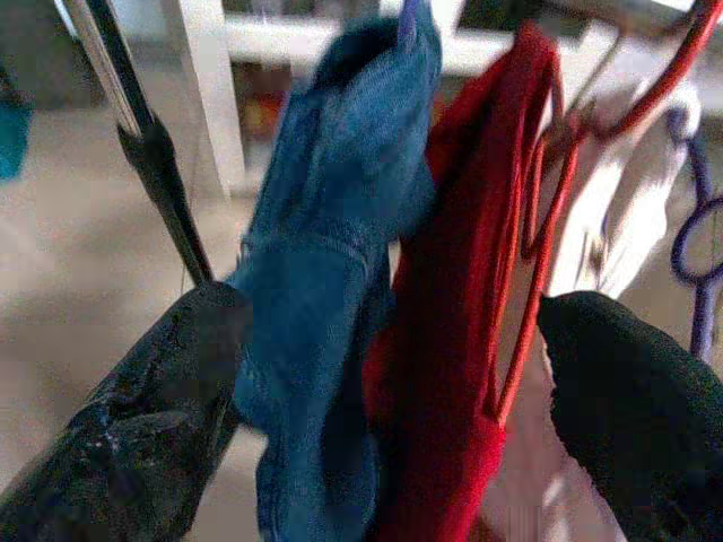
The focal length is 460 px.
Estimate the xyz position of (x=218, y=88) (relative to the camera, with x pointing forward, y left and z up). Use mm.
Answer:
(766, 242, 298)

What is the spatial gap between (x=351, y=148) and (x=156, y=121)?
8.35 inches

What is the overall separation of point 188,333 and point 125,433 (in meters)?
0.020

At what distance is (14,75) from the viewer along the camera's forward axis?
0.945 metres

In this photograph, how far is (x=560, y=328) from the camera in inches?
3.76

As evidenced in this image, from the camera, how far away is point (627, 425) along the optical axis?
0.074 m

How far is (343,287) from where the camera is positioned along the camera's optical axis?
6.59 inches

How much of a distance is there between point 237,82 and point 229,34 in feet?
0.395

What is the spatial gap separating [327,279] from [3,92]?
116.8cm

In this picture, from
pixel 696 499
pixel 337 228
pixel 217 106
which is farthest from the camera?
pixel 217 106

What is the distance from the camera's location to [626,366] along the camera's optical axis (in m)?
0.076

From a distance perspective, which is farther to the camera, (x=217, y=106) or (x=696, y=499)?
(x=217, y=106)

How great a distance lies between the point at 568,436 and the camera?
88 mm

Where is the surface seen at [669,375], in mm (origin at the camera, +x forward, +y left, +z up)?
(70, -47, -17)

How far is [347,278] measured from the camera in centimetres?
16.8

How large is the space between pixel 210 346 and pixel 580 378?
0.069 m

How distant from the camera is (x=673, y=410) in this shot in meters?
0.067

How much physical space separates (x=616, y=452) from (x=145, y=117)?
0.320m

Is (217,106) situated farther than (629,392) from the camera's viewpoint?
Yes

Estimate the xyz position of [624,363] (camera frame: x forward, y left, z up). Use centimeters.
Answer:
(7.7, -4.4, -1.6)

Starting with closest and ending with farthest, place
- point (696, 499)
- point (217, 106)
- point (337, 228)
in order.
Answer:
point (696, 499), point (337, 228), point (217, 106)

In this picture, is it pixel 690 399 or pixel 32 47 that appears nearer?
pixel 690 399

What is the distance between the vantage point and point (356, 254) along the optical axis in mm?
168
